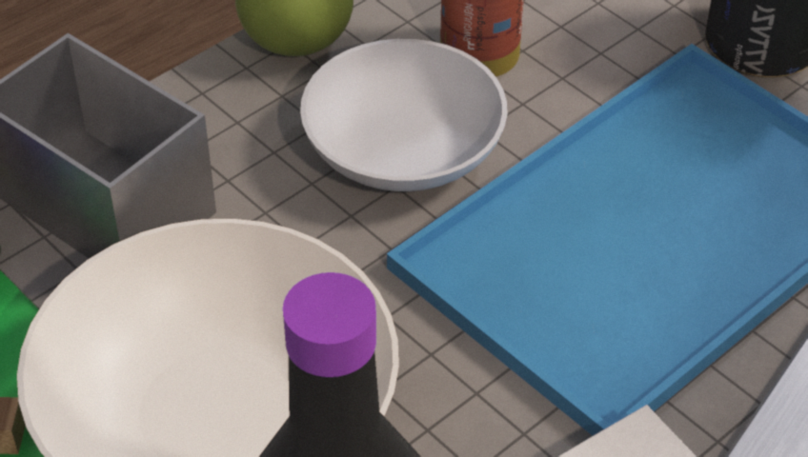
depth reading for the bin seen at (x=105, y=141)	1.002 m
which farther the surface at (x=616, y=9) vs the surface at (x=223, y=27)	The surface at (x=223, y=27)
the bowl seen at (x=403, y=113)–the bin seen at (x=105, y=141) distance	0.183 m
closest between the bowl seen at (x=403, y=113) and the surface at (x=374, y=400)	The surface at (x=374, y=400)
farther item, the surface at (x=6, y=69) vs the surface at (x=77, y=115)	The surface at (x=6, y=69)
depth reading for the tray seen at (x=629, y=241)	0.950 m
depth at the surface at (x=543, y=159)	0.990 m
